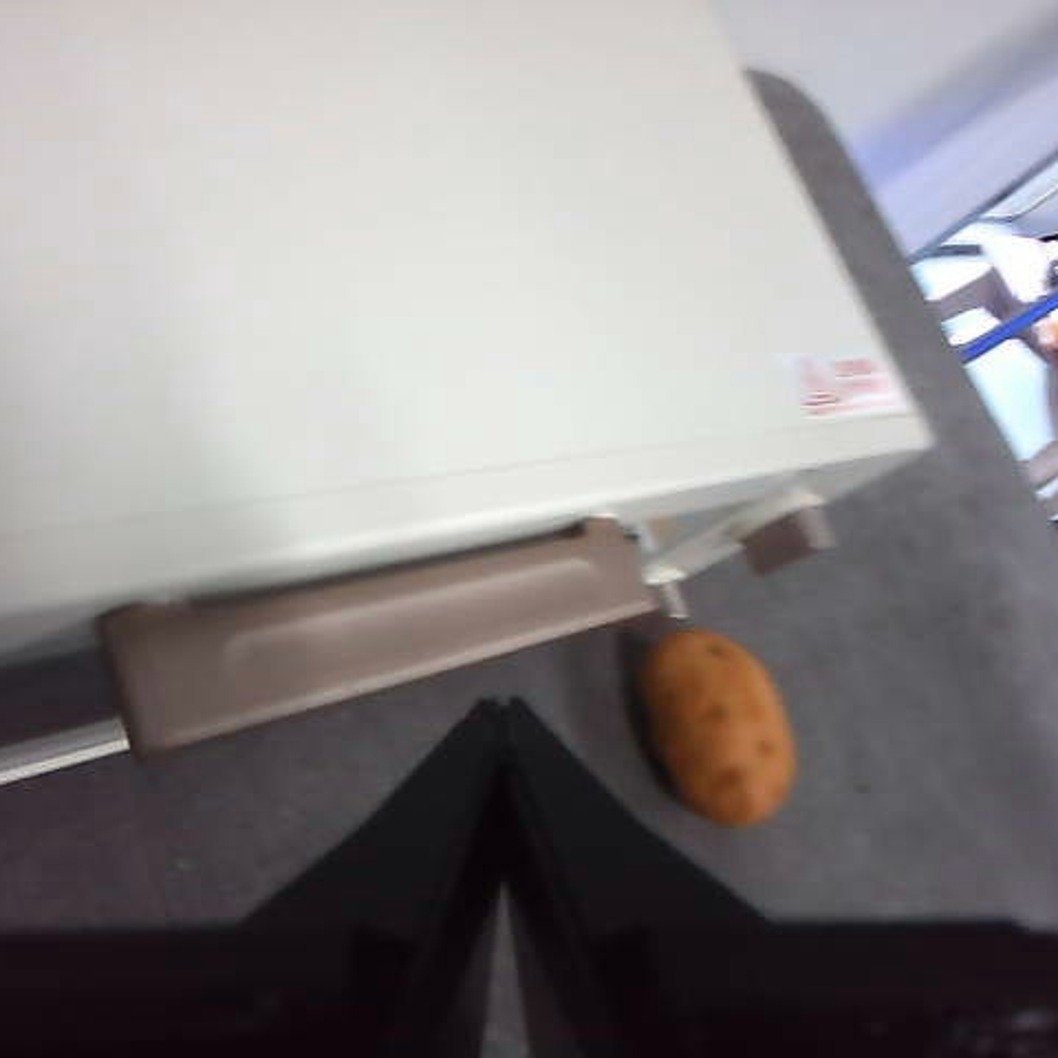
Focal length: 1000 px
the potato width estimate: 6.6 centimetres.
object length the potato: 9.3 centimetres.
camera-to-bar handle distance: 21.0 centimetres.
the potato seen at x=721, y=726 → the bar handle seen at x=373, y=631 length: 28.0 centimetres.
